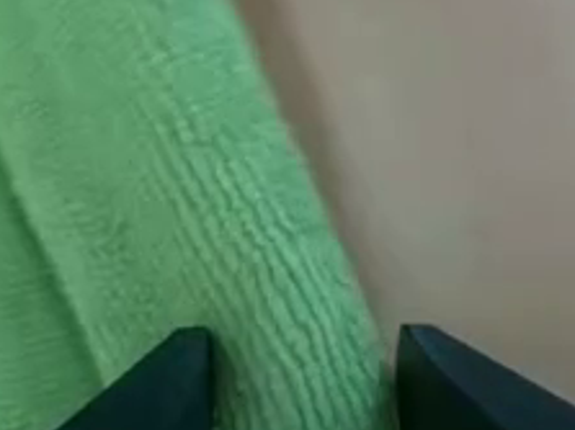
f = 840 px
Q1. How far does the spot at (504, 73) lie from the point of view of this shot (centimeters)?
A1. Around 12.1 cm.

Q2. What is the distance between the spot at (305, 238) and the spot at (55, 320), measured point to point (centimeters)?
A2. Roughly 4.3 cm in a straight line.

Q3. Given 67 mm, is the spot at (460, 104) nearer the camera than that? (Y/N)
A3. N

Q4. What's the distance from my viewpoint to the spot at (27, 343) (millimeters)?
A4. The spot at (27, 343) sits about 124 mm away.

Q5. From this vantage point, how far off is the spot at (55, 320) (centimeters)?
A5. Maybe 12.4 cm.

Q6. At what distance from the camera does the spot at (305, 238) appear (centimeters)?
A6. 10.7 cm or so.

